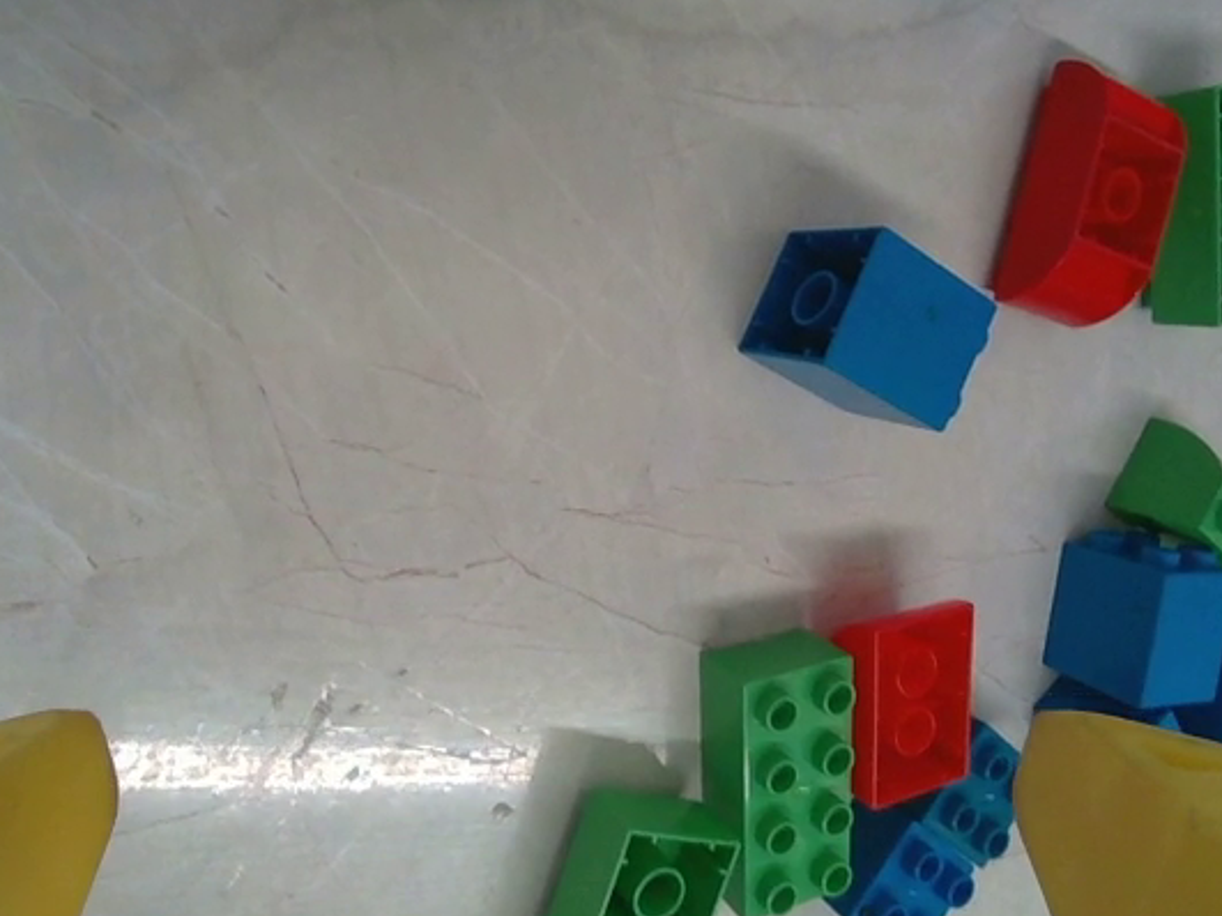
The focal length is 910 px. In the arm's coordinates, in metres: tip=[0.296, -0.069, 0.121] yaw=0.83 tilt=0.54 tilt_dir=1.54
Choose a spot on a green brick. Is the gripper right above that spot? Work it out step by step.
Green brick: at (778, 693)
Going straight down, the gripper lands at: (357, 541)
Offset right in the image ≈ 0.090 m
Offset up in the image ≈ -0.041 m
Image right, in the arm's axes = (cos(yaw), sin(yaw)) = (cos(0.83), sin(0.83)) = (0.675, 0.738)
Image up, in the arm's axes = (-sin(yaw), cos(yaw)) = (-0.738, 0.675)
Move = offset right * image right + offset up * image up = 0.090 * (0.675, 0.738) + (-0.041) * (-0.738, 0.675) = (0.091, 0.039) m
Goal = tip + move = (0.296, -0.069) + (0.091, 0.039) = (0.387, -0.030) m
Length of the move = sqrt(0.091^2 + 0.039^2) = 0.099 m
Lined up (within 0.02 m)? 0.099 >= 0.02, so no
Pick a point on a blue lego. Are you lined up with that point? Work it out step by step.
Blue lego: at (864, 323)
Going straight down, the gripper lands at: (357, 541)
Offset right in the image ≈ 0.100 m
Offset up in the image ≈ 0.044 m
Image right, in the arm's axes = (cos(yaw), sin(yaw)) = (cos(0.83), sin(0.83)) = (0.675, 0.738)
Image up, in the arm's axes = (-sin(yaw), cos(yaw)) = (-0.738, 0.675)
Move = offset right * image right + offset up * image up = 0.100 * (0.675, 0.738) + 0.044 * (-0.738, 0.675) = (0.035, 0.104) m
Goal = tip + move = (0.296, -0.069) + (0.035, 0.104) = (0.331, 0.035) m
Length of the move = sqrt(0.035^2 + 0.104^2) = 0.110 m
Lined up (within 0.02 m)? 0.110 >= 0.02, so no
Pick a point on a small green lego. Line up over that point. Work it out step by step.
Small green lego: at (1177, 486)
Going straight down, the gripper lands at: (357, 541)
Offset right in the image ≈ 0.230 m
Offset up in the image ≈ -0.004 m
Image right, in the arm's axes = (cos(yaw), sin(yaw)) = (cos(0.83), sin(0.83)) = (0.675, 0.738)
Image up, in the arm's axes = (-sin(yaw), cos(yaw)) = (-0.738, 0.675)
Move = offset right * image right + offset up * image up = 0.230 * (0.675, 0.738) + (-0.004) * (-0.738, 0.675) = (0.158, 0.167) m
Goal = tip + move = (0.296, -0.069) + (0.158, 0.167) = (0.454, 0.098) m
Length of the move = sqrt(0.158^2 + 0.167^2) = 0.230 m
Lined up before moving (within 0.02 m)? 0.230 >= 0.02, so no
